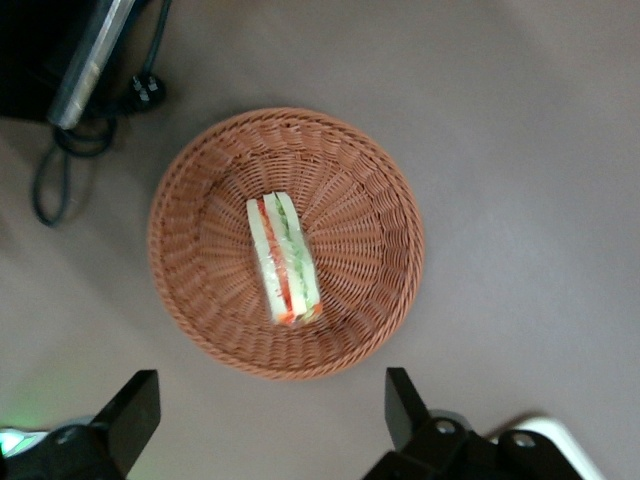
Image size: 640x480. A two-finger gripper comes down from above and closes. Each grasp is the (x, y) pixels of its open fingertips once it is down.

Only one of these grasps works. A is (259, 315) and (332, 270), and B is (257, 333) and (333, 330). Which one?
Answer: A

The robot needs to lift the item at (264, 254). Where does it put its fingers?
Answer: [[251, 279], [329, 275]]

